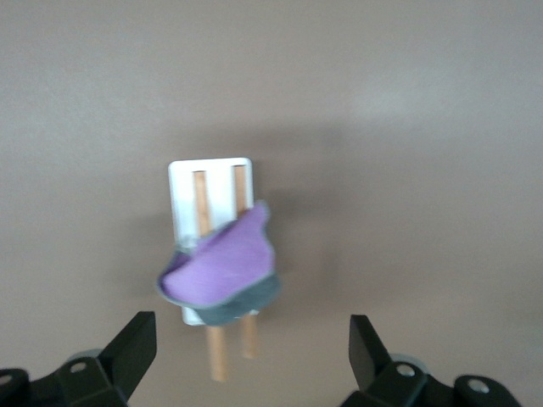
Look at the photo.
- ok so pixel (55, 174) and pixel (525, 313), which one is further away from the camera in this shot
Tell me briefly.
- Pixel (525, 313), by depth.
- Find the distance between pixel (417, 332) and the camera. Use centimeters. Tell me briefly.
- 59.1 centimeters or so.
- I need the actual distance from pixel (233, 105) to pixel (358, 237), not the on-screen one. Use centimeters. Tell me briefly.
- About 27.6 centimeters apart.
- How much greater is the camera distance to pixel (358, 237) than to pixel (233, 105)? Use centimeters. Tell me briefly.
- 8.7 centimeters farther.
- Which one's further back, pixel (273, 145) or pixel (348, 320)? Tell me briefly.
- I'd go with pixel (348, 320).
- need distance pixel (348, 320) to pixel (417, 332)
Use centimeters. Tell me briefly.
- Somewhere around 14.4 centimeters.
